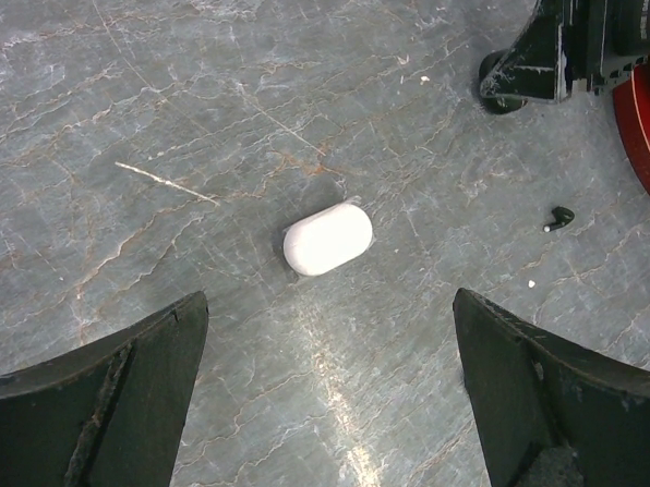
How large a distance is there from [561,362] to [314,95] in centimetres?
28.9

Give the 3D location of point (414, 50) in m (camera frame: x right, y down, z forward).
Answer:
(0.079, -0.168, 0.371)

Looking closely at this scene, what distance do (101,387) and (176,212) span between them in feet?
0.71

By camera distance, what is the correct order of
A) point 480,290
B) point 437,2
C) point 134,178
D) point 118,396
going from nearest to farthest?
point 118,396 → point 134,178 → point 480,290 → point 437,2

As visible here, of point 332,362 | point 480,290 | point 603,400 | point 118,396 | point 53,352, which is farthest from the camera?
point 480,290

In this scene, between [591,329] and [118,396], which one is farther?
[591,329]

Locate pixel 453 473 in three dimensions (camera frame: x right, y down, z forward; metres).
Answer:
(0.098, 0.176, 0.321)

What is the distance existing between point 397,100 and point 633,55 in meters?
0.16

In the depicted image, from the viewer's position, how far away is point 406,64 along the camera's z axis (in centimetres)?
36.5

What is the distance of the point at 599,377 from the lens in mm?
76

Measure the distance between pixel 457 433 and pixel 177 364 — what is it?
27.7cm

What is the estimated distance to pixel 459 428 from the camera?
0.33m

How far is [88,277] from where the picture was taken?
26.3 cm

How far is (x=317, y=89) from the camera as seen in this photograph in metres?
0.33

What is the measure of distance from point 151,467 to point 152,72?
268 mm

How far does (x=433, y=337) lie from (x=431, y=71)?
0.750ft

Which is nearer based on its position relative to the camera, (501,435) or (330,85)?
(501,435)

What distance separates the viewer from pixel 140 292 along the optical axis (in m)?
0.27

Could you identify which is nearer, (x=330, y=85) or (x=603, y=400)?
(x=603, y=400)

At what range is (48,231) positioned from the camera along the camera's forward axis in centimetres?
26.0

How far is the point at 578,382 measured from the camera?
7.4cm

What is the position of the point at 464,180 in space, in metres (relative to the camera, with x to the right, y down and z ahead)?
(0.120, -0.055, 0.366)

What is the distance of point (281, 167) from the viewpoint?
0.32 m
